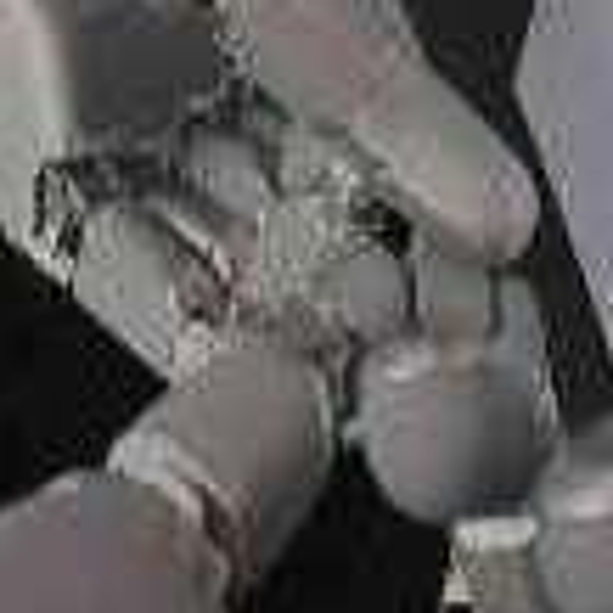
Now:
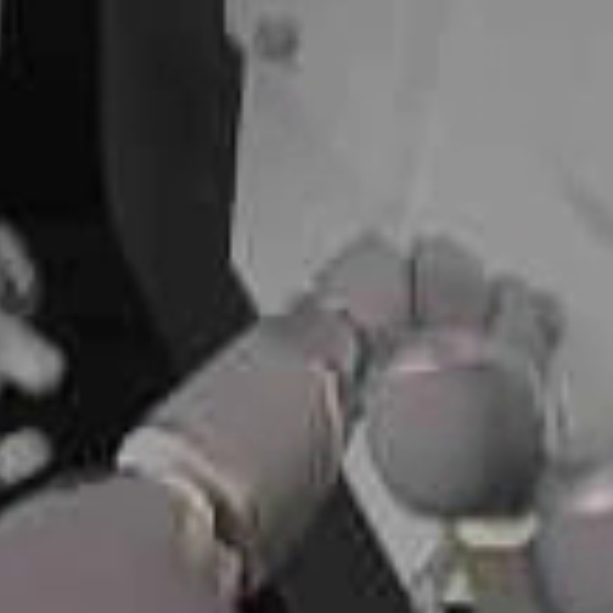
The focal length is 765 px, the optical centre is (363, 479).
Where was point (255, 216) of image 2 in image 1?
[562, 60]
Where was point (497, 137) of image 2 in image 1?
out of view
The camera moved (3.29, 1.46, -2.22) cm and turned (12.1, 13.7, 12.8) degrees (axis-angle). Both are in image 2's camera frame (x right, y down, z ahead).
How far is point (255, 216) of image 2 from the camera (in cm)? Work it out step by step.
In image 1: (562, 60)
Lens distortion: too large to triangulate
Depth ≈ 38.0 cm
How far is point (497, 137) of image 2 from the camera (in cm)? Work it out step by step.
In image 1: out of view, so can't triangulate
Depth ≈ 20.6 cm
